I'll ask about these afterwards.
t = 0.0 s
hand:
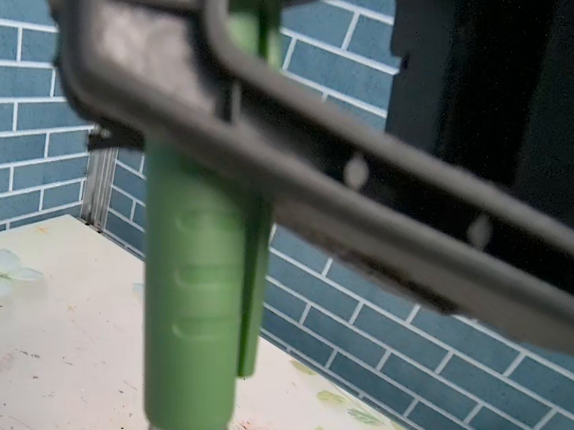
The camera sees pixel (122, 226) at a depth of 81cm.
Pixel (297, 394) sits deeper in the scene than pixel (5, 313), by 10cm.
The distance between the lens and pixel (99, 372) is 46cm.
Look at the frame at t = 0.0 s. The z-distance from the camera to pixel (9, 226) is 65cm.
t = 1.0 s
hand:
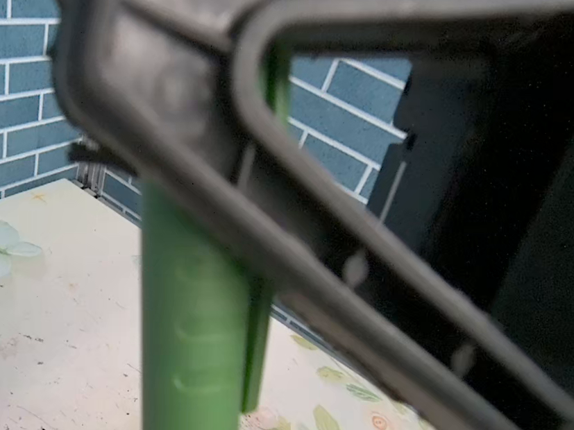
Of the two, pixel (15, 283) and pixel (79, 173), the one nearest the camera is pixel (15, 283).
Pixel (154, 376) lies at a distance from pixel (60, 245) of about 61cm.
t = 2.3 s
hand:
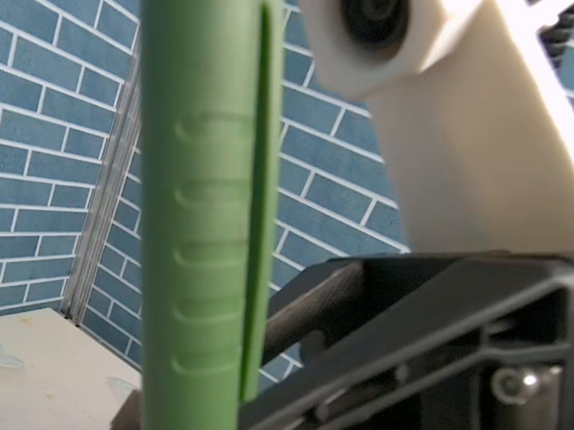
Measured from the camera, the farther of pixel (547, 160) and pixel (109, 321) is pixel (109, 321).
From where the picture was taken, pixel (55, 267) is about 76cm away.
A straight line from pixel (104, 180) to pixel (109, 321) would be 24cm long.
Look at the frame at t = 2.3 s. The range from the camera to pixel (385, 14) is 11cm.
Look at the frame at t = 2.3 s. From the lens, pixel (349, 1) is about 11cm away.
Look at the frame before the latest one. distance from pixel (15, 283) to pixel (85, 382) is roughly 16cm
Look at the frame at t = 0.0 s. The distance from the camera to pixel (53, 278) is 57cm.
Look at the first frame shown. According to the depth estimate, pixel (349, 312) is 69cm from the camera.
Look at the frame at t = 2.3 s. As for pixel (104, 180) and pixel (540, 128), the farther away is pixel (104, 180).
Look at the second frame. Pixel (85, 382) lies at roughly 43cm from the camera.
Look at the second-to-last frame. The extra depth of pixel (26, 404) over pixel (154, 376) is 33cm.
